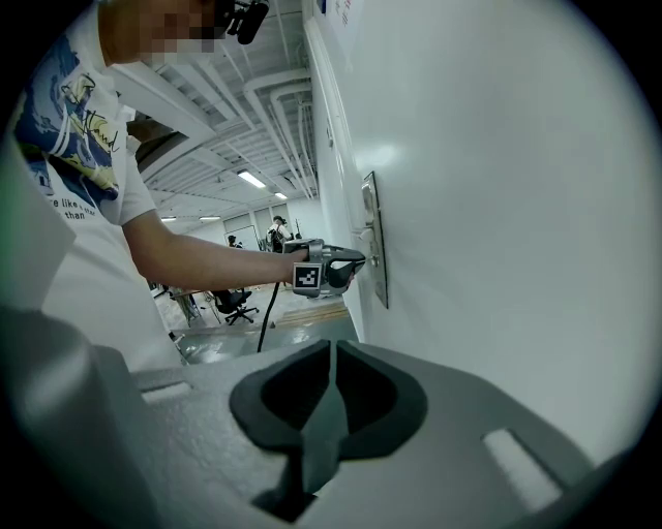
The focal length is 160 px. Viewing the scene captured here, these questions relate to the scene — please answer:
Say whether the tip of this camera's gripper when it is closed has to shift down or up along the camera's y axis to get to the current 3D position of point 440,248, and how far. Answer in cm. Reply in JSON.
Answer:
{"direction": "up", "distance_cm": 7.0}

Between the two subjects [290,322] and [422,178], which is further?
[290,322]

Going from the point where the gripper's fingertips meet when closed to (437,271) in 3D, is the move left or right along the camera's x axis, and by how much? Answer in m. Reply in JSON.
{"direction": "right", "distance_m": 0.136}

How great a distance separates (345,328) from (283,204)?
3.510 m

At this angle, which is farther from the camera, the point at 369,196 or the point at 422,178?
the point at 369,196

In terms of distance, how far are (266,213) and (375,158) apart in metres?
4.079

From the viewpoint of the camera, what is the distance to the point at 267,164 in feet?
8.495

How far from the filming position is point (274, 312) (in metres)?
2.177

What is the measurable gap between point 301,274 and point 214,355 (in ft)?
5.837

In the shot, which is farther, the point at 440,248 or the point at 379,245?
the point at 379,245

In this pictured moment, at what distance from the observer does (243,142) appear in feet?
5.416

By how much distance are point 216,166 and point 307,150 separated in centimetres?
144.0

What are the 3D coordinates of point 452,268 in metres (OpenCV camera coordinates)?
(0.128, 0.005, 0.142)

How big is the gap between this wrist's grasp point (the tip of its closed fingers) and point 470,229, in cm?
15.2

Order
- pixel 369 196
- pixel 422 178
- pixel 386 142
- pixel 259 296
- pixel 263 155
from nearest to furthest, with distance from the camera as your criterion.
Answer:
pixel 422 178
pixel 386 142
pixel 369 196
pixel 263 155
pixel 259 296

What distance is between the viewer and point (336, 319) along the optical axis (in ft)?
5.317

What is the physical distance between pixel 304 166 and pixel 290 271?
3051 mm

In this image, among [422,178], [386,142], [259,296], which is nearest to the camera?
[422,178]

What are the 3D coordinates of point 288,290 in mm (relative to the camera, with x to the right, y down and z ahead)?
(-872, 555, 3026)

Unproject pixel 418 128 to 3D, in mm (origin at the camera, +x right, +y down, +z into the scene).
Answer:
(97, -151, 129)

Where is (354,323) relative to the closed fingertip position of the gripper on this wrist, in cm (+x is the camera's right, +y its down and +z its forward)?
(21.6, 51.5, 128.7)

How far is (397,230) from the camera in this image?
0.260 meters

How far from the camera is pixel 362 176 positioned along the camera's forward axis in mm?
372

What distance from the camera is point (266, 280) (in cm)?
29.3

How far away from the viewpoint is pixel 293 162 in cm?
233.1

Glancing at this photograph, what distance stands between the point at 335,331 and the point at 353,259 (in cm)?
126.3

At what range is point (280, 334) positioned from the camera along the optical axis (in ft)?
5.036
